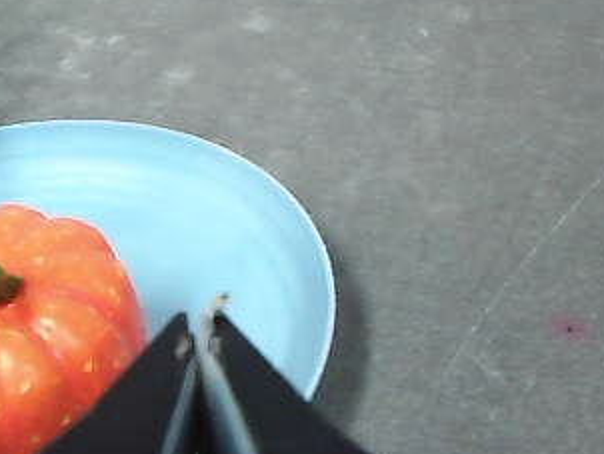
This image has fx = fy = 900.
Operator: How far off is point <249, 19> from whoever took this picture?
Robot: Maybe 18.4 inches.
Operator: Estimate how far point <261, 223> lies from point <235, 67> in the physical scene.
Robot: About 5.5 inches.
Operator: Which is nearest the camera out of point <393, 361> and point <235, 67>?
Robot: It's point <393, 361>.
